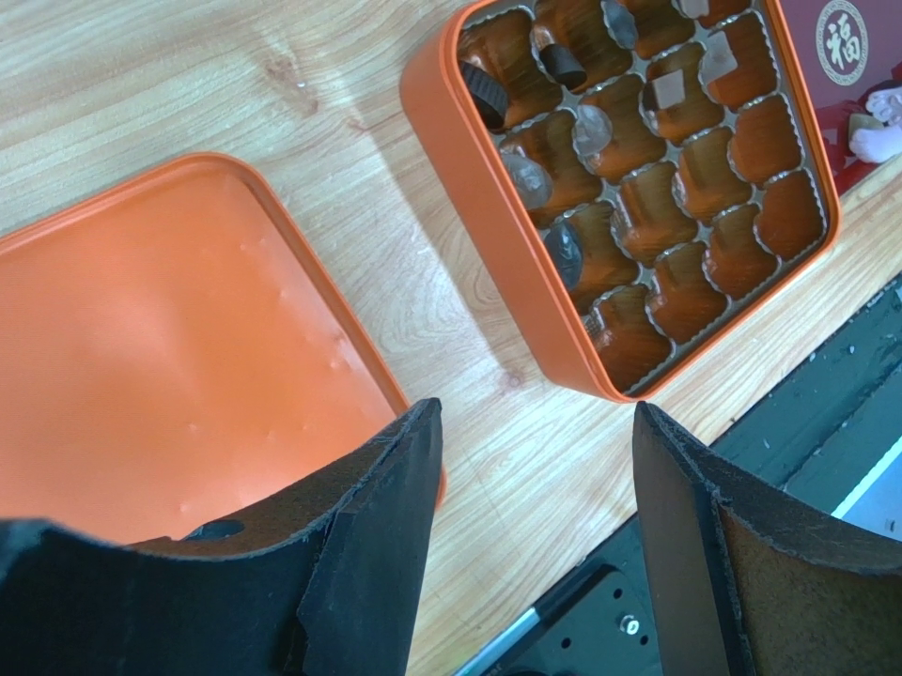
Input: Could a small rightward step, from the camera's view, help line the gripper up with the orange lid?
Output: No.
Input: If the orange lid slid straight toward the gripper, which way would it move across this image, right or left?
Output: Right.
